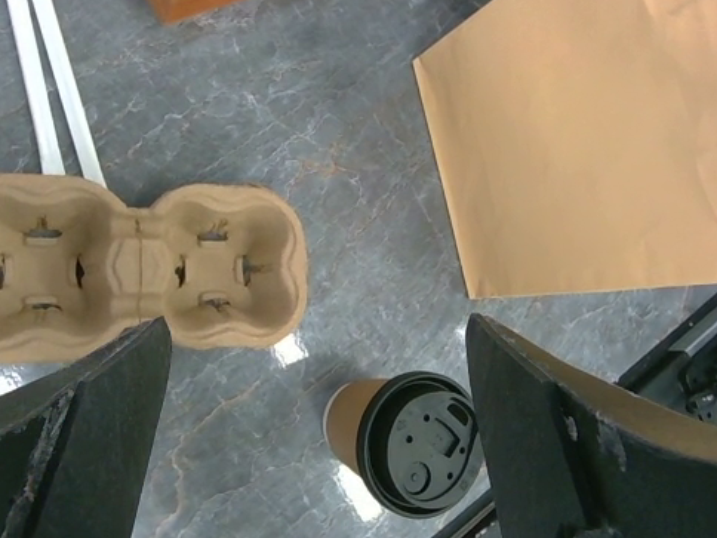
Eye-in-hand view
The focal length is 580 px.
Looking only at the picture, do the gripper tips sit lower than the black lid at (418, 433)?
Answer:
No.
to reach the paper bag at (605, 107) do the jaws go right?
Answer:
Yes.
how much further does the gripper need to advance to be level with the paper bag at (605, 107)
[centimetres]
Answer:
20.3 centimetres.
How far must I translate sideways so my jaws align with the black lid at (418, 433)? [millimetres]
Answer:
Right: 59 millimetres.
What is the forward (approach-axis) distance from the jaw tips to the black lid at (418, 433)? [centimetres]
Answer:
6.0 centimetres.
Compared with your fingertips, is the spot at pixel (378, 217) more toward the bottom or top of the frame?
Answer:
Top.
